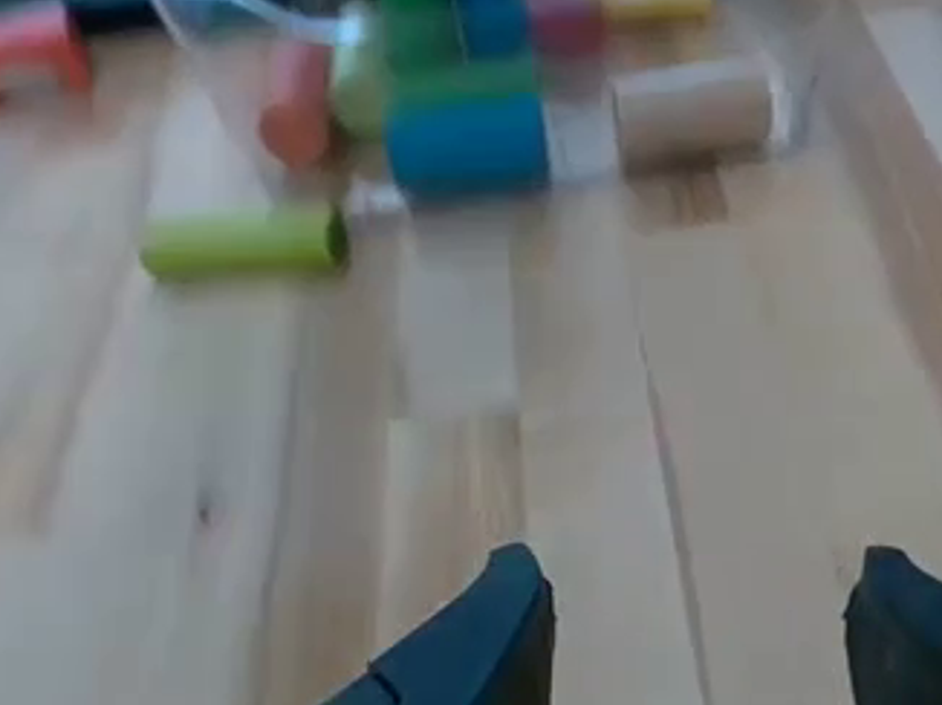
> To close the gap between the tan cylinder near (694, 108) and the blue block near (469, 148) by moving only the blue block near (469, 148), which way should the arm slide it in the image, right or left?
right
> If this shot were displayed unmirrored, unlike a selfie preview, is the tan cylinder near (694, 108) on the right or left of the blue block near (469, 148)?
right
